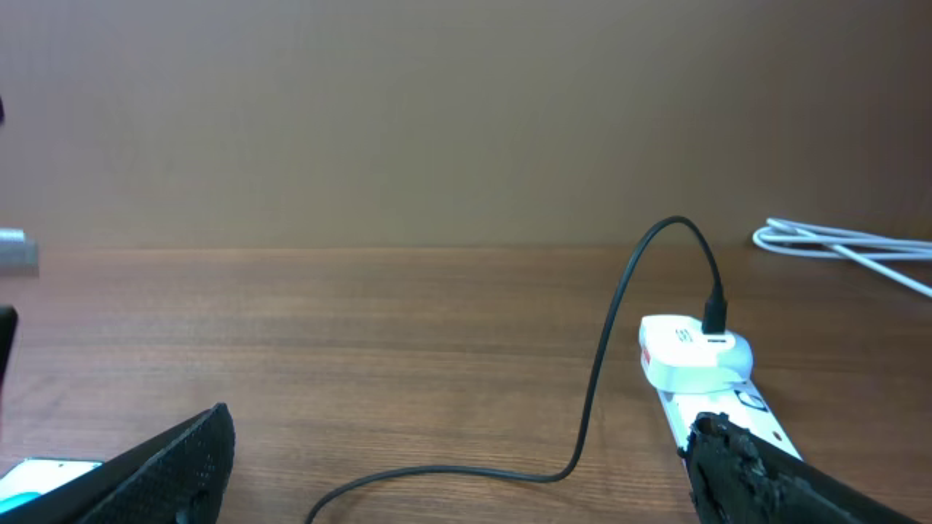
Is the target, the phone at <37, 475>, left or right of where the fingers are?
Left
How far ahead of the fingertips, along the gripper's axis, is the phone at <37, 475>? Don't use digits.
One hundred fifty-three millimetres
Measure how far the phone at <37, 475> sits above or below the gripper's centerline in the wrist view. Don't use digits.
Down: one hundred ninety-one millimetres
